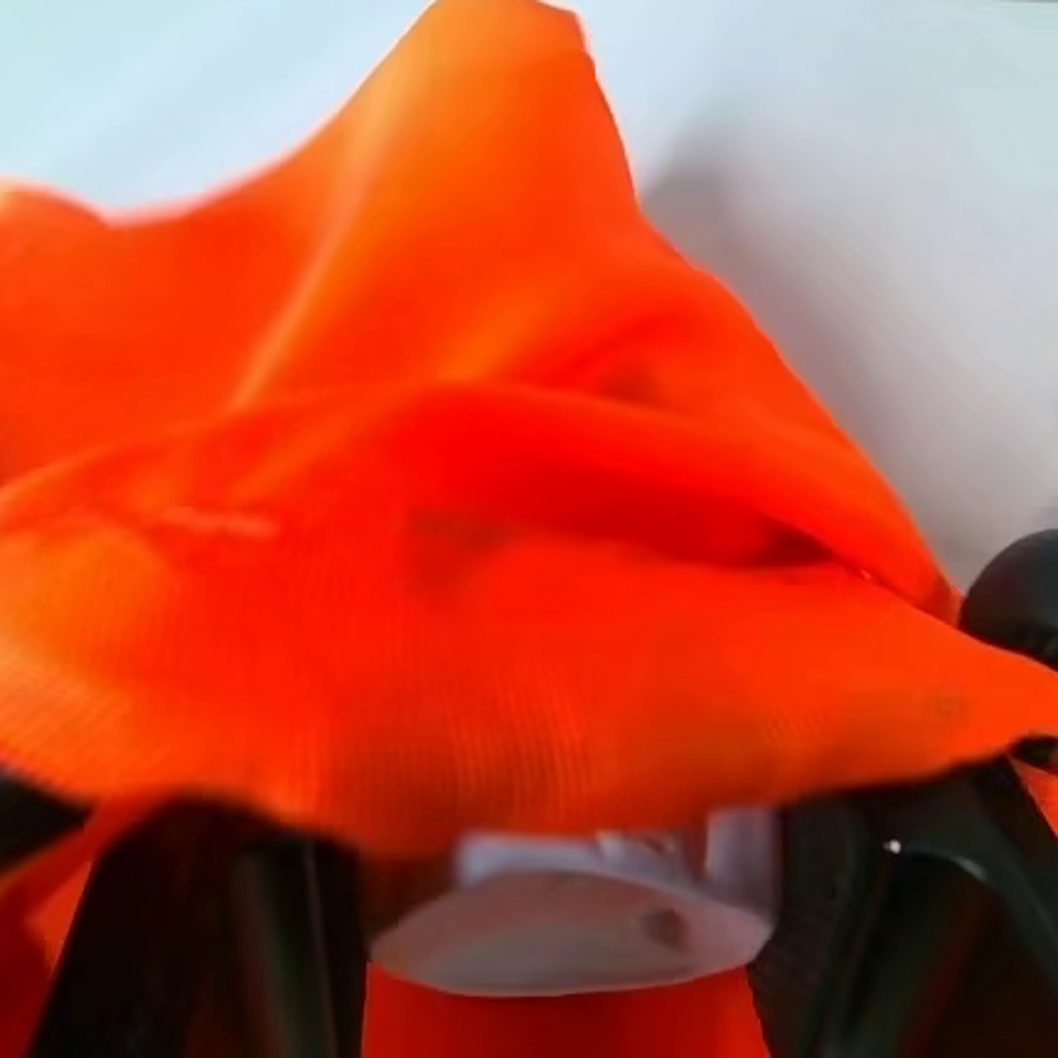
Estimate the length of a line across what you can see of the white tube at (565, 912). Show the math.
Actual span: about 2.9 cm
Edge pixels: (385, 931), (776, 890)
Span in the image = sqrt((776 - 385)^2 + (931 - 890)^2) = 393 px
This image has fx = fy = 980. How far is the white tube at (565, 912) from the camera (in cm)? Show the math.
Depth = focal length * actual span / span in the image = 980 * 2.9 / 393 = 7.2 cm
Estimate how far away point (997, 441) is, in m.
0.146
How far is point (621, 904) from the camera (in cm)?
7.0
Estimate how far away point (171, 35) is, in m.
0.365
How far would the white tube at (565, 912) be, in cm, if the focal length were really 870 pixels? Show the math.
Depth = focal length * actual span / span in the image = 870 * 2.9 / 393 = 6.4 cm
